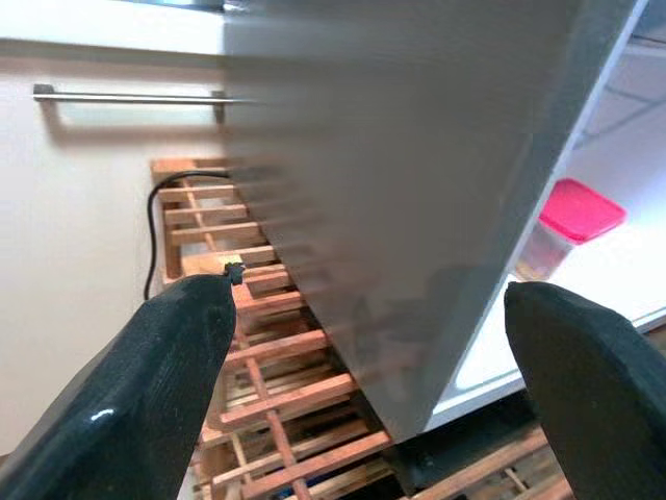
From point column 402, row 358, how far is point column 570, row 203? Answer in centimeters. 21.8 centimeters
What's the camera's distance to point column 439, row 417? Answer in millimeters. 257 millimeters
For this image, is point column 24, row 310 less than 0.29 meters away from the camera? No
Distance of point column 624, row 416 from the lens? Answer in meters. 0.062 meters
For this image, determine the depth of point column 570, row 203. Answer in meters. 0.352 meters
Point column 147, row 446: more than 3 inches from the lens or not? No
